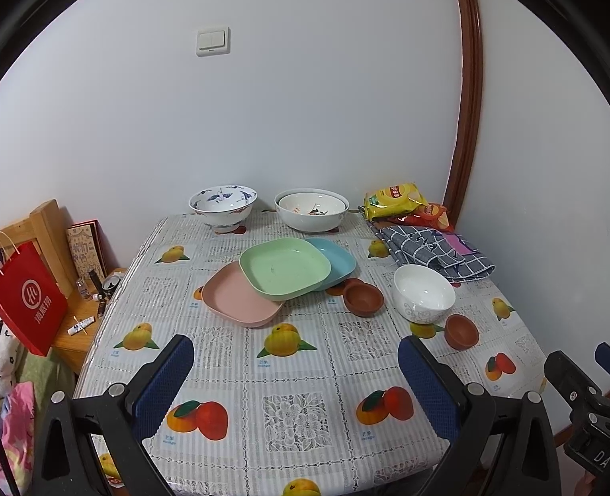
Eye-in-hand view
Operator: I'd like to know which is nearer the camera: the green plate seen at [285, 265] or pixel [234, 241].
Robot: green plate seen at [285, 265]
Operator: I'd like to know which is nearer the camera: pixel [474, 300] or pixel [126, 226].
Robot: pixel [474, 300]
Operator: I'd like to know which is nearer the camera: the pink plate seen at [239, 299] or pixel [272, 422].
Robot: pixel [272, 422]
Operator: I'd like to know which is nearer the camera: pixel [387, 218] or pixel [407, 424].
Robot: pixel [407, 424]
